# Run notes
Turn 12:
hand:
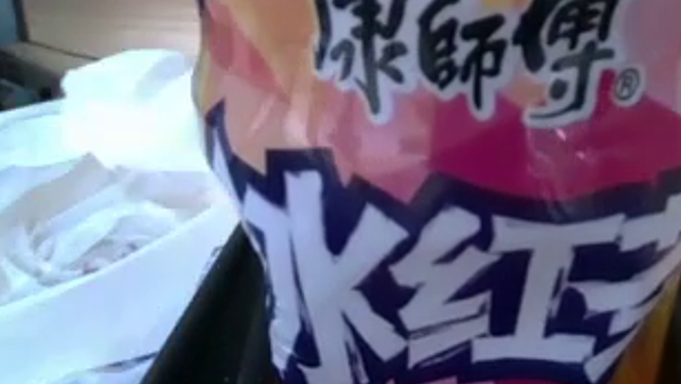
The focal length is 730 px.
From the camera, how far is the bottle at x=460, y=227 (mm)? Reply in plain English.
About 64 mm from the camera.
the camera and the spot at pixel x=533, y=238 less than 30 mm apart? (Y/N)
N.
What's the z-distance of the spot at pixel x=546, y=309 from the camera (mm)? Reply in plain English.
Depth: 68 mm.
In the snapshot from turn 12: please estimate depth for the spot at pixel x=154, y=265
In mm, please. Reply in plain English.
352 mm or so.
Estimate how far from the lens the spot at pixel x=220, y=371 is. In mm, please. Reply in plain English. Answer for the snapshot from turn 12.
I'd say 88 mm.
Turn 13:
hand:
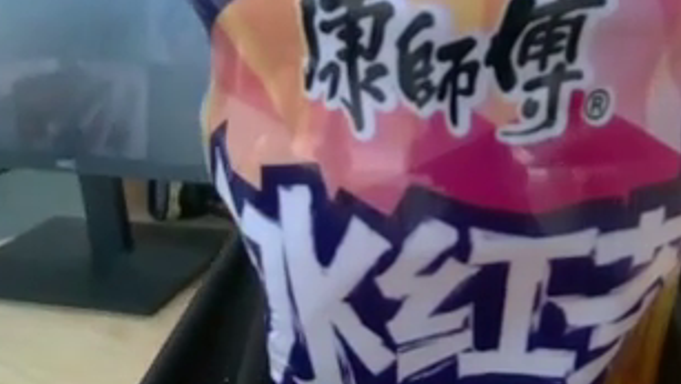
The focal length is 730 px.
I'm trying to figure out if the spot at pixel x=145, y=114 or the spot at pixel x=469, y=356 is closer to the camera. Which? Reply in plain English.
The spot at pixel x=469, y=356 is nearer the lens.
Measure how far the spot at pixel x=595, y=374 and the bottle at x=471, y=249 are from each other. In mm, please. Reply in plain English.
I get 22 mm.
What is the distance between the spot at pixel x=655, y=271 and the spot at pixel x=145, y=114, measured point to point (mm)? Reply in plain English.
Best guess: 631 mm.
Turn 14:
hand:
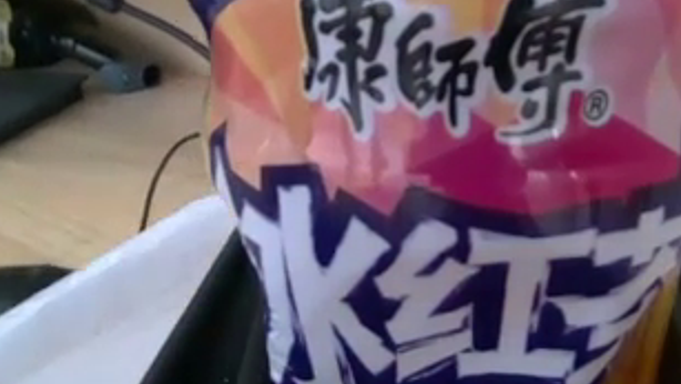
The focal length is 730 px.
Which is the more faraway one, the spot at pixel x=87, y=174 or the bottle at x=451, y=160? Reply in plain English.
The spot at pixel x=87, y=174, I'd say.
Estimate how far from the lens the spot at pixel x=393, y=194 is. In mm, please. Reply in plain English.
63 mm.
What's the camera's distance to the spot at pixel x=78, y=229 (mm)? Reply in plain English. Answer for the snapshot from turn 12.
Depth: 531 mm.
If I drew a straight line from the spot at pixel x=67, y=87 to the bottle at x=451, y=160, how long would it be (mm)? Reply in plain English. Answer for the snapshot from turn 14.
About 508 mm, straight-line.
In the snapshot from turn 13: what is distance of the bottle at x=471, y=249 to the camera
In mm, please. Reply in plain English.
That's 65 mm.
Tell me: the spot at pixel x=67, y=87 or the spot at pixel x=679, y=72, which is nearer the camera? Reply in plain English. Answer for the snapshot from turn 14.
The spot at pixel x=679, y=72 is in front.
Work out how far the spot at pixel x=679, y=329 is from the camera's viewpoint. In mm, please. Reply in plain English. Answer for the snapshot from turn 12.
Close to 88 mm.
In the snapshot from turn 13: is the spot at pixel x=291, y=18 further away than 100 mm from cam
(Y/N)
N.
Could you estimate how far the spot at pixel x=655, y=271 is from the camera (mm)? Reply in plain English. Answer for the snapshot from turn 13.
70 mm or so.
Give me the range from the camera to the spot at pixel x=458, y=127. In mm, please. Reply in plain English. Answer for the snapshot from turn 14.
It's about 61 mm away.
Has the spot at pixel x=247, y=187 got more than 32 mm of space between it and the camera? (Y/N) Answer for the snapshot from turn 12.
Y.
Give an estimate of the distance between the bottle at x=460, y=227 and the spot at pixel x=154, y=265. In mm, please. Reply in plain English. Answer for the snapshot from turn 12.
Somewhere around 306 mm.
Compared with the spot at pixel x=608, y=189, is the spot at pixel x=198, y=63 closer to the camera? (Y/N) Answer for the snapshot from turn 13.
N.
